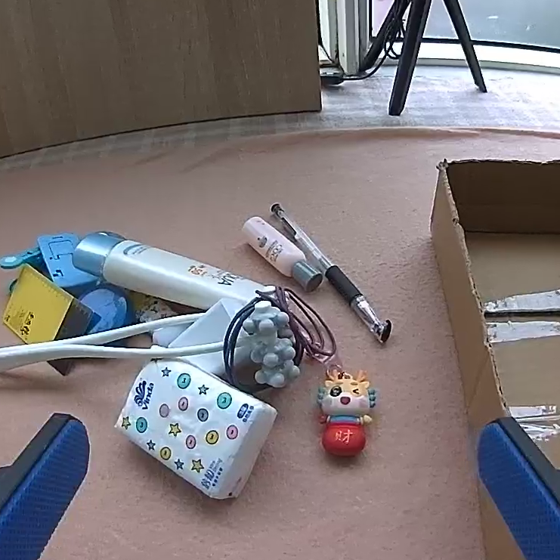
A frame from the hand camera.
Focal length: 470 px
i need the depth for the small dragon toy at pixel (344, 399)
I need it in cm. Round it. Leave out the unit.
24
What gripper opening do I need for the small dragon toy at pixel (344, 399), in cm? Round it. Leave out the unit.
3
